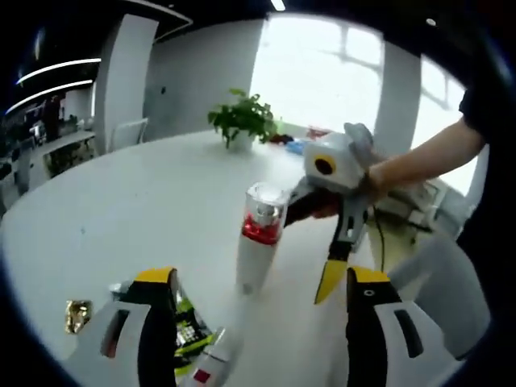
To grasp the small bottle near (266, 201), what opening width is needed? Tell me briefly. The small bottle near (266, 201): about 3.8cm.
camera to the small bottle near (266, 201) distance pls
Tell me briefly. It's about 14.7cm away.
Estimate depth: the potted plant. Tell me briefly. 78.6cm from the camera.
